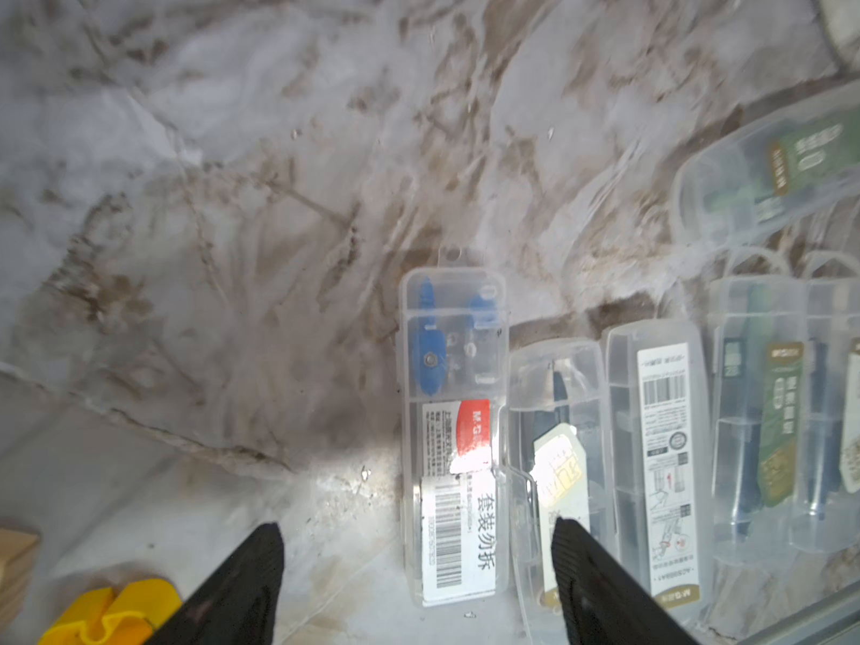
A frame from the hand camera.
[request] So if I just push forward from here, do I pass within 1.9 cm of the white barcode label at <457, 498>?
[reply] No.
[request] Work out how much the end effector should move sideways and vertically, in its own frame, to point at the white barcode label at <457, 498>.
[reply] 1.4 cm to the right / 2.9 cm down.
